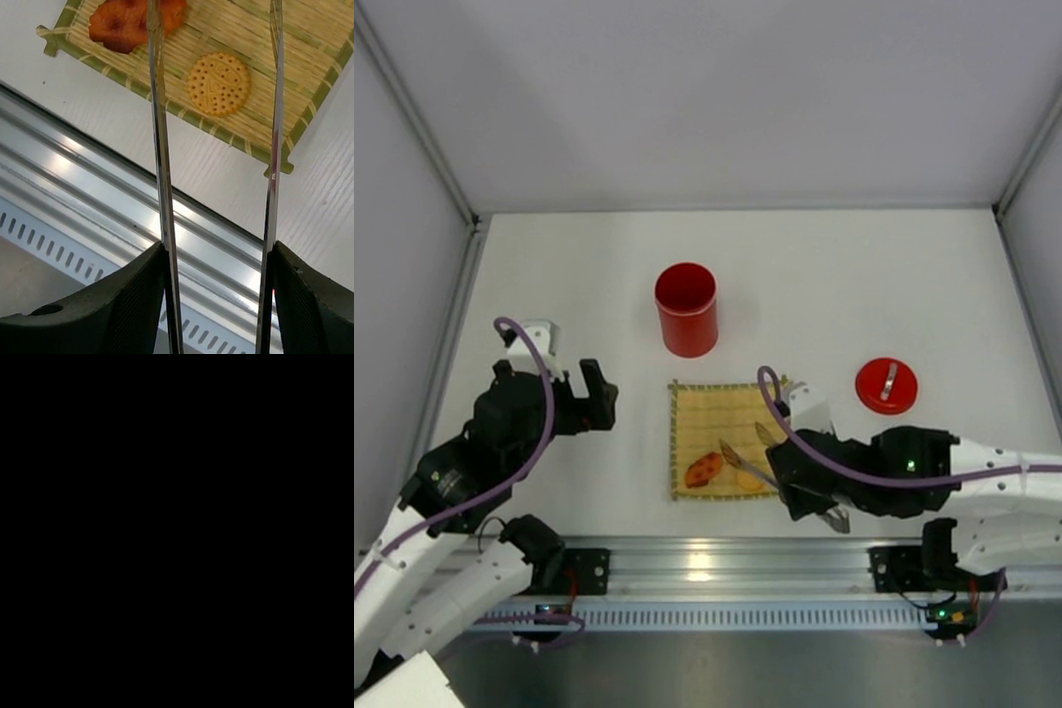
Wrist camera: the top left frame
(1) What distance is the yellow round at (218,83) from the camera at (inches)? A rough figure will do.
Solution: It's 10 inches away.
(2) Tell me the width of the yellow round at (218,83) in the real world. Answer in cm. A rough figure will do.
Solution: Maybe 5 centimeters.
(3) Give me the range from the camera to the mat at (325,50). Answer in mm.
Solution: Somewhere near 242 millimeters.
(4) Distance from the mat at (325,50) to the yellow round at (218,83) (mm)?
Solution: Just about 84 millimeters.
